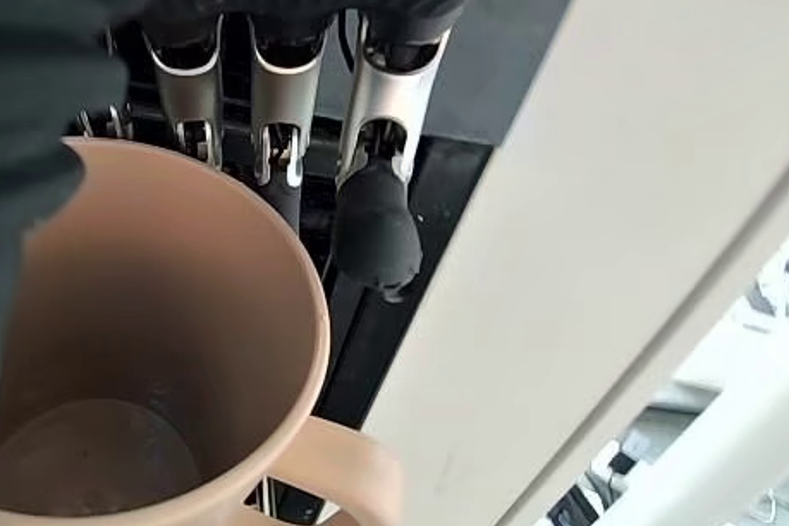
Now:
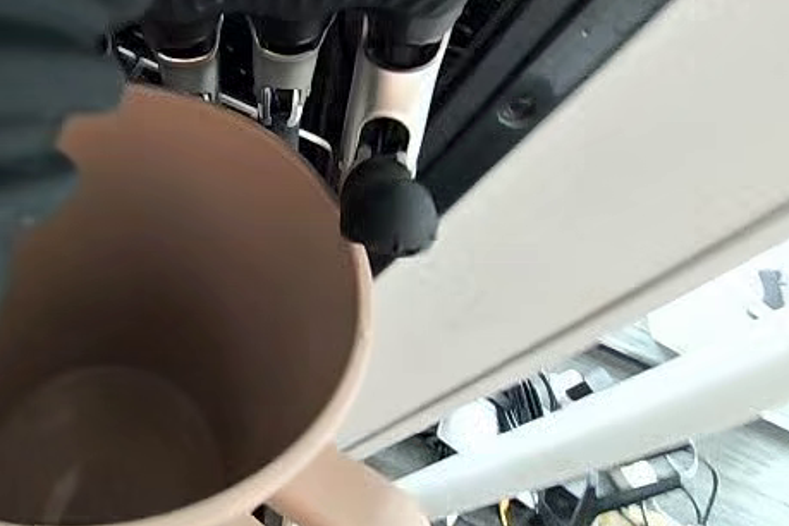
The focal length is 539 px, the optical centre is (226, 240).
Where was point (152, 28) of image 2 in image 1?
on the gripper
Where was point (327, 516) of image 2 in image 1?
moved
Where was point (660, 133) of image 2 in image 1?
[537, 296]
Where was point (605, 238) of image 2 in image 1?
[542, 388]
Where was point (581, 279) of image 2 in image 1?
[542, 428]
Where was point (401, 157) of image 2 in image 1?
on the gripper
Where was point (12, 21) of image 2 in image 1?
on the gripper
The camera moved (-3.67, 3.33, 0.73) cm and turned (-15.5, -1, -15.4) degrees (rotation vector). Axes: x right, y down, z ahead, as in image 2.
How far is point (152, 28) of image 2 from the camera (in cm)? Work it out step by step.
Same point in image 1: it moves with the camera, so can't triangulate
Depth by eye ≈ 11.8 cm
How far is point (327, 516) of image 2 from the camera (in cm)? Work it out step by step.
Same point in image 1: it moved, so can't triangulate
Depth by eye ≈ 9.6 cm
